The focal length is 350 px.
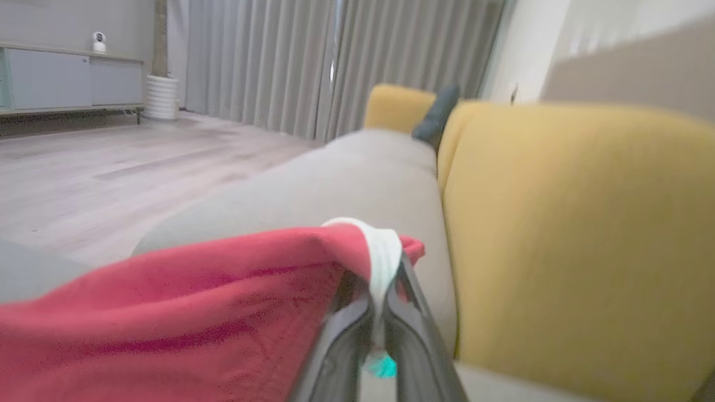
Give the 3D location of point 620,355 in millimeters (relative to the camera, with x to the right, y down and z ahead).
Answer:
(338, 198, 412)

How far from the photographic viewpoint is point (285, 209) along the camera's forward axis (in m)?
0.721

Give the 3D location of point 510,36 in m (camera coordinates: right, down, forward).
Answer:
(1.137, -1.215, 2.637)

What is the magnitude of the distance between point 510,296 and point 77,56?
114.82 inches

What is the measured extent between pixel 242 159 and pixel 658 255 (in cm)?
245.1

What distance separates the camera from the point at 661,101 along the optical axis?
27.85 inches

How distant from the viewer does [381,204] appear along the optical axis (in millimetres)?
878

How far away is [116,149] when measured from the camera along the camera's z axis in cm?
218.0

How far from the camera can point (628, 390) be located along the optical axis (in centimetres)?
42.3

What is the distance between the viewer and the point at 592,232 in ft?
1.283

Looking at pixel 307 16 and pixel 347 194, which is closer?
pixel 347 194

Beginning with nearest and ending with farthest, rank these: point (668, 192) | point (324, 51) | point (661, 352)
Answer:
point (668, 192), point (661, 352), point (324, 51)

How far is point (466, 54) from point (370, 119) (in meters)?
1.356

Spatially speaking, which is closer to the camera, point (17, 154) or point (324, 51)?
point (17, 154)

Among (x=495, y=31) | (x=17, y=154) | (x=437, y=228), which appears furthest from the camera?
(x=495, y=31)

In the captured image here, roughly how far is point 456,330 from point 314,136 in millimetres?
3489

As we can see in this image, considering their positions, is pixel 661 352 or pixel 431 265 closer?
pixel 661 352

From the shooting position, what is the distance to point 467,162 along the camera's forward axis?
3.442ft

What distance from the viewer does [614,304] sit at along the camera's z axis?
1.308 feet

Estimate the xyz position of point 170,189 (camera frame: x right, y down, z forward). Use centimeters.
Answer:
(-89.2, -5.0, 173.1)

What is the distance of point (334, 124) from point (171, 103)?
1511 millimetres

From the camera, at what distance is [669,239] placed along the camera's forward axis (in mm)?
371

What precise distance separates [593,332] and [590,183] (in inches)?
7.49
